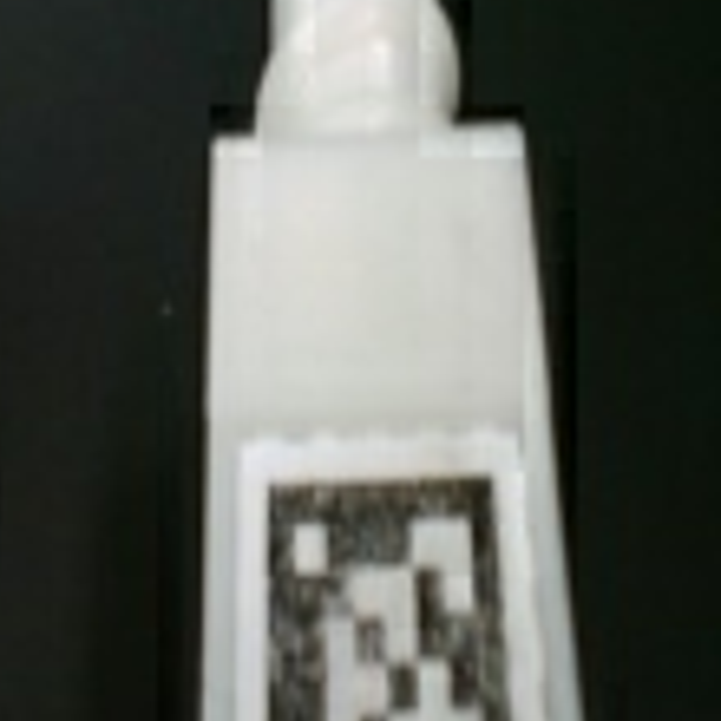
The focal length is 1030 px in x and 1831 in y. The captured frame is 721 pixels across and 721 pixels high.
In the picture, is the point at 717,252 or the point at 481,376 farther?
the point at 717,252

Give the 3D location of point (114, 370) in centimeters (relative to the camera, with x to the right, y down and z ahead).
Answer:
(-3.0, 0.1, 12.7)

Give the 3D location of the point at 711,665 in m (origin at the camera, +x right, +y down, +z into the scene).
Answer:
(0.039, 0.019, 0.117)

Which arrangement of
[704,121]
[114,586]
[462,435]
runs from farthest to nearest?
[704,121], [114,586], [462,435]

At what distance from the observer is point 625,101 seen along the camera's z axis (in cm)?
14.4

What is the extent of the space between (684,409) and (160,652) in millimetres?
65

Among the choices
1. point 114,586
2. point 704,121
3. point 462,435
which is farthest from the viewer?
point 704,121

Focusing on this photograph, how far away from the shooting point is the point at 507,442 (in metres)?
0.083

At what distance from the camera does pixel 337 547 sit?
7.9 cm

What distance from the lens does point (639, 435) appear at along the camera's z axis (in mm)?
127

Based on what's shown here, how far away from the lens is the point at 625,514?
0.123 m

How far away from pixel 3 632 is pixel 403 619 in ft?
0.191

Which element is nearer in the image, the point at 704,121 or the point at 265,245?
the point at 265,245

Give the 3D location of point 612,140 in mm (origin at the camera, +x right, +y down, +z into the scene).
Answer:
(34, -17, 141)

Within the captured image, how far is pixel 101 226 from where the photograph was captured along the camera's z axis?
0.440 ft

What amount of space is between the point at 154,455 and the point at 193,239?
0.019 m

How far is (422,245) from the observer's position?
0.088 metres

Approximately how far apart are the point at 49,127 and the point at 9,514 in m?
0.034

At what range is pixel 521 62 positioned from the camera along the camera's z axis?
14.6 cm

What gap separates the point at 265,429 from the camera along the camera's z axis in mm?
83

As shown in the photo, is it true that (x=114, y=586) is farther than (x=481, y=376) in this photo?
Yes
